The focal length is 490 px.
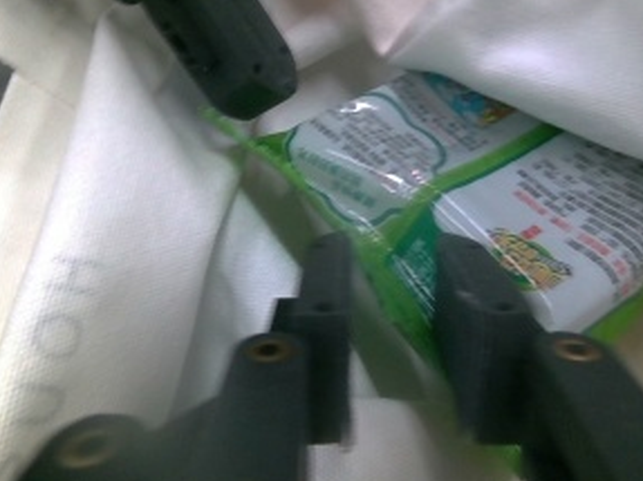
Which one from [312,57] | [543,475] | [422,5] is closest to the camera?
[543,475]

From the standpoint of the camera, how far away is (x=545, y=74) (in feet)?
0.431

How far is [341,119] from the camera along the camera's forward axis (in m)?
0.152

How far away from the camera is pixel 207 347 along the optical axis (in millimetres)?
131

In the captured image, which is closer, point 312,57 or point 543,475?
point 543,475

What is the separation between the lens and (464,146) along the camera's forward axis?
0.143 m

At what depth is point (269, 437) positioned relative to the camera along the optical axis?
5.2 cm

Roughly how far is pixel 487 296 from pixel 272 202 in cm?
9.5

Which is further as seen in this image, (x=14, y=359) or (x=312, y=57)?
(x=312, y=57)

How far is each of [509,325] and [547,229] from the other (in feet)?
0.218

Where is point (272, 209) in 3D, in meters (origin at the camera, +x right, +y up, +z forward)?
(-0.016, 0.010, 0.157)

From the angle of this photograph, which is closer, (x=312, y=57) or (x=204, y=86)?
(x=204, y=86)

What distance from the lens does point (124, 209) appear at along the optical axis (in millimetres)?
95

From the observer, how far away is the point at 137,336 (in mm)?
92

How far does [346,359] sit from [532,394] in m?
0.027

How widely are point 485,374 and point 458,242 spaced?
33 millimetres

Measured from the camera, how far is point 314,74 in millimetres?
182

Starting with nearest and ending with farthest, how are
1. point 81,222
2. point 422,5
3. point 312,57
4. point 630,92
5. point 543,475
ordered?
point 543,475, point 81,222, point 630,92, point 422,5, point 312,57

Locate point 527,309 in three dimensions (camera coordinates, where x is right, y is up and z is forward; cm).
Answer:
(3.1, -1.1, 7.2)

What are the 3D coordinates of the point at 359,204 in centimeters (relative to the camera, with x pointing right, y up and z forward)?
(1.1, 1.0, 13.8)

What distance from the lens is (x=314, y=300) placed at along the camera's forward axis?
0.253 ft

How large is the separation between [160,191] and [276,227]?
0.186ft

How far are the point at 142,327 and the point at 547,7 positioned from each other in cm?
13.0
